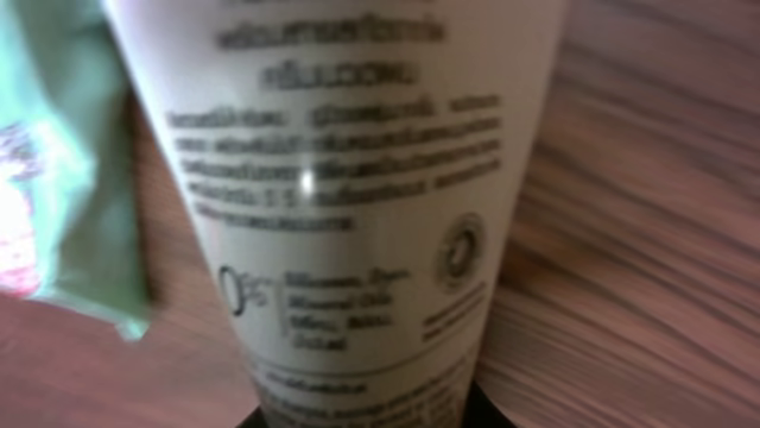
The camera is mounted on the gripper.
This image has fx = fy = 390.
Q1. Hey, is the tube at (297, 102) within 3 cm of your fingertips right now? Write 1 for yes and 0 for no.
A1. 0

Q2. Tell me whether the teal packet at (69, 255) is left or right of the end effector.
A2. left

